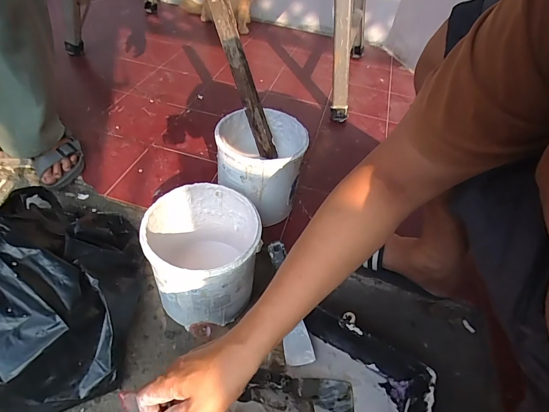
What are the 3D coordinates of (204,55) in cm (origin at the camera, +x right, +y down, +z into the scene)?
(-28.8, -61.7, 134.4)

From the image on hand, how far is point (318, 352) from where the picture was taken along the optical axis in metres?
0.594

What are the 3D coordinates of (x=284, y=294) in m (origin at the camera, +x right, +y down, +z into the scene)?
(0.010, 0.091, 0.350)

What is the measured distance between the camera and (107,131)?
916mm

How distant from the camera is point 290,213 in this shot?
0.770 m

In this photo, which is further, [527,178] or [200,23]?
[200,23]

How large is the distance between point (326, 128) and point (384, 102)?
0.315m

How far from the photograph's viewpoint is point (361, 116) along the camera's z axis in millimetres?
1096

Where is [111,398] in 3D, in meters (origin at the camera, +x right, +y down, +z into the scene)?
(-0.251, 0.294, 0.518)

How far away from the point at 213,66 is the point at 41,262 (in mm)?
1047

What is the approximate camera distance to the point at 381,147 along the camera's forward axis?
377mm

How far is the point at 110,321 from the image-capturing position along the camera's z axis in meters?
0.516

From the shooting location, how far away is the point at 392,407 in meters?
0.553

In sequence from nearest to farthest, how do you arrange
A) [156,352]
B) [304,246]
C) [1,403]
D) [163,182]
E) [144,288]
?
1. [304,246]
2. [1,403]
3. [156,352]
4. [144,288]
5. [163,182]

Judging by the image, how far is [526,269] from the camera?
0.373m

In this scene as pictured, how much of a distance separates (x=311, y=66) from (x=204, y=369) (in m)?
1.234

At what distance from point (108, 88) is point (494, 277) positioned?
48.78 inches

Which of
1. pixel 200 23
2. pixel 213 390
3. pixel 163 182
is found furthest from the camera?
pixel 200 23

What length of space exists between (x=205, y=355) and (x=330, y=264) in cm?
15.8

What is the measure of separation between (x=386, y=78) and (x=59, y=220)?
4.164ft

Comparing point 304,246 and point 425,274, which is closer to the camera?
point 304,246

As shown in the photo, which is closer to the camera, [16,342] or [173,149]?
[16,342]

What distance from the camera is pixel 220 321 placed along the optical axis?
588 mm
